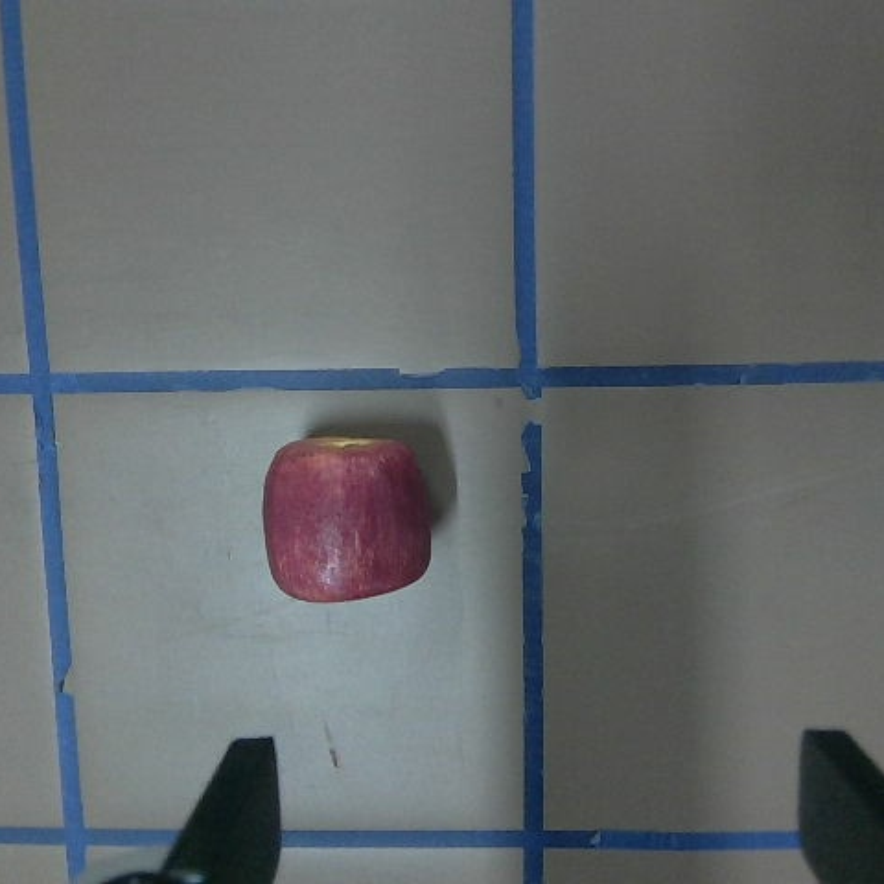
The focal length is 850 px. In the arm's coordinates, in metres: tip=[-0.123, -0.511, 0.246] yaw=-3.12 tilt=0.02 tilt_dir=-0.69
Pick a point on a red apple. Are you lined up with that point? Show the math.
Red apple: at (345, 507)
Going straight down, the gripper lands at: (505, 508)
Offset right in the image ≈ -0.067 m
Offset up in the image ≈ 0.014 m
Image right, in the arm's axes = (cos(yaw), sin(yaw)) = (cos(-3.12), sin(-3.12)) = (-1.000, -0.022)
Image up, in the arm's axes = (-sin(yaw), cos(yaw)) = (0.022, -1.000)
Move = offset right × image right + offset up × image up = -0.067 × (-1.000, -0.022) + 0.014 × (0.022, -1.000) = (0.067, -0.013) m
Goal = tip + move = (-0.123, -0.511) + (0.067, -0.013) = (-0.056, -0.524) m
Length of the move = √(0.067² + (-0.013)²) = 0.068 m
Lined up (within 0.02 m)? 0.068 ≥ 0.02, so no
